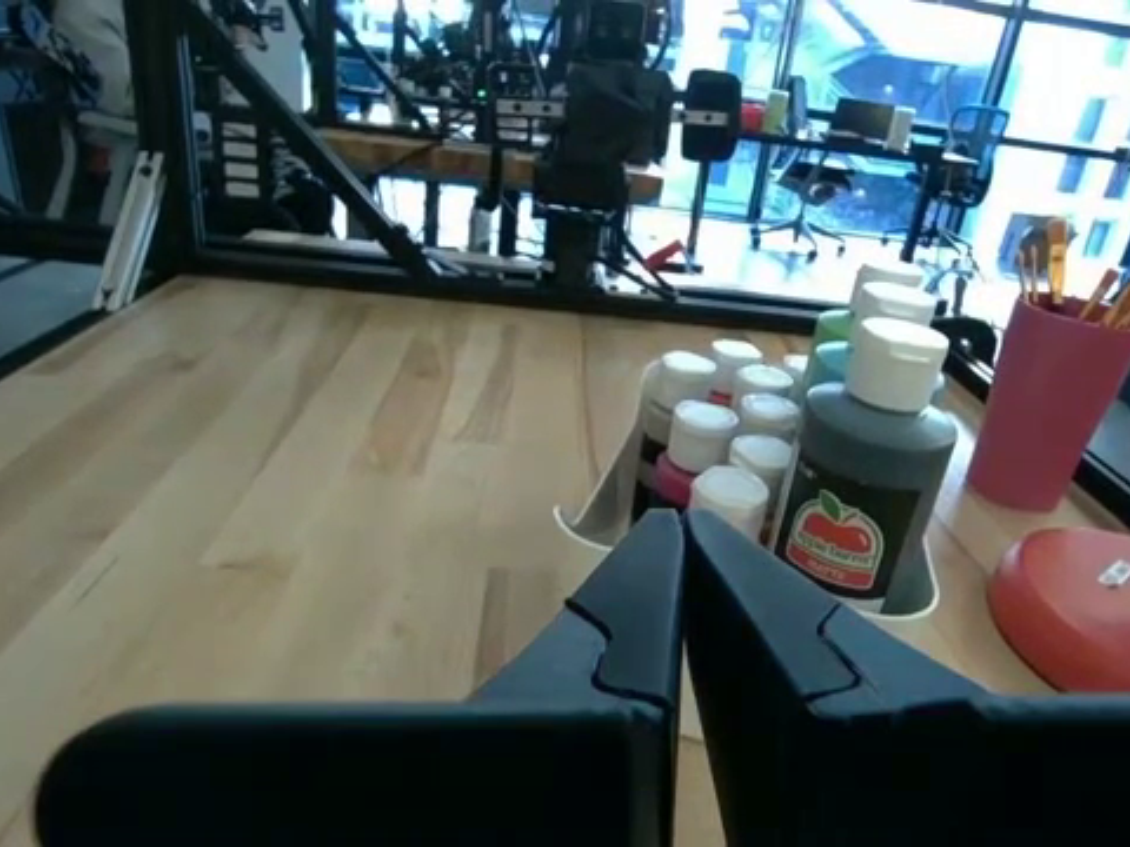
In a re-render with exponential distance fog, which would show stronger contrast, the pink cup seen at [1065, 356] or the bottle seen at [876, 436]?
The bottle
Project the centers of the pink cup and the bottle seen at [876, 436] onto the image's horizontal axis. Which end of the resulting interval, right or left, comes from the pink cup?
Right
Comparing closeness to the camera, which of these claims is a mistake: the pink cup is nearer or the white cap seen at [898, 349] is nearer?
The pink cup is nearer
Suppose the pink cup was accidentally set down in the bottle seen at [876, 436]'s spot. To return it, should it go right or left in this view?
Right
